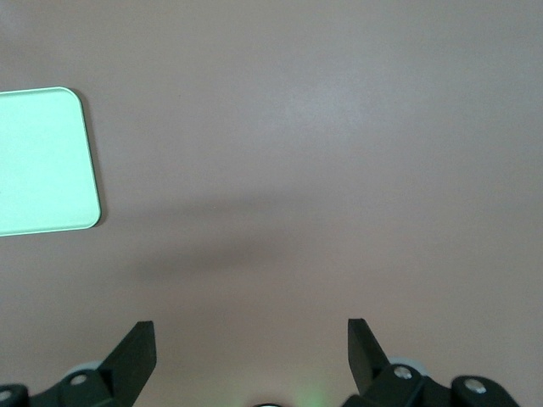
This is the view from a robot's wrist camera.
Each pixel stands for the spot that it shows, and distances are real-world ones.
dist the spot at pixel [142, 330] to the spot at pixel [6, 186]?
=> approximately 68 cm
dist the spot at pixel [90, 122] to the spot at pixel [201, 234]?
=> approximately 29 cm
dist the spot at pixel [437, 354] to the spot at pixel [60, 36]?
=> approximately 95 cm
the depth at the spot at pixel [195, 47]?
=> approximately 58 cm
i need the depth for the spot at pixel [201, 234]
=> approximately 64 cm
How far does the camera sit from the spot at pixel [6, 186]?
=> approximately 63 cm
